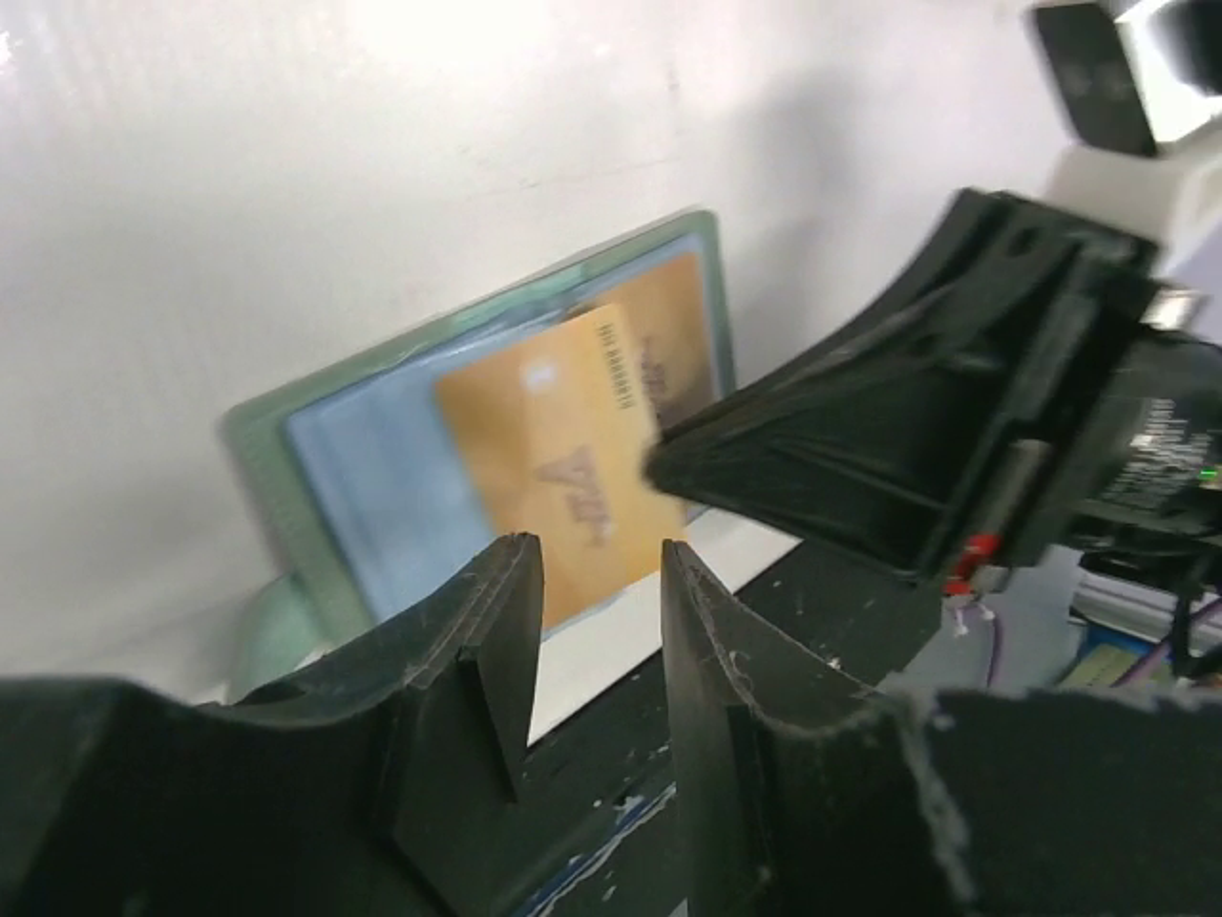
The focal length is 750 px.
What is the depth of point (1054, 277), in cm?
17.4
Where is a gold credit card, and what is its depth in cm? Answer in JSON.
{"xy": [548, 419], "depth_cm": 20.3}
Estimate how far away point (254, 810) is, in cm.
4.3
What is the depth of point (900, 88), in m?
0.30
